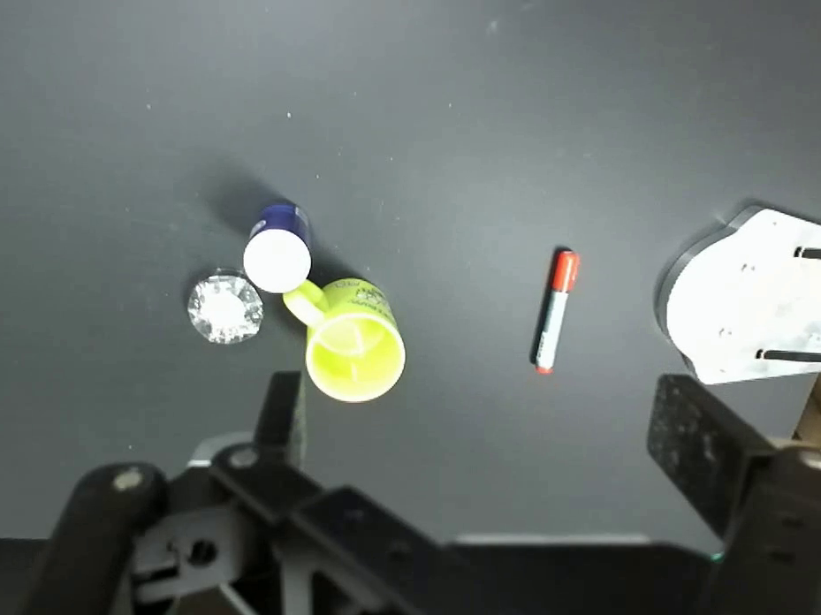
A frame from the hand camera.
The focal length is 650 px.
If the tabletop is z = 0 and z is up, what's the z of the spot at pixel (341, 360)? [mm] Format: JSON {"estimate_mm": 47}
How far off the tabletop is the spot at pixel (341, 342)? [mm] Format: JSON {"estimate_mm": 32}
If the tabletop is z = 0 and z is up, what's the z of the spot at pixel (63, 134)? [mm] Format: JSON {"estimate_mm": 0}
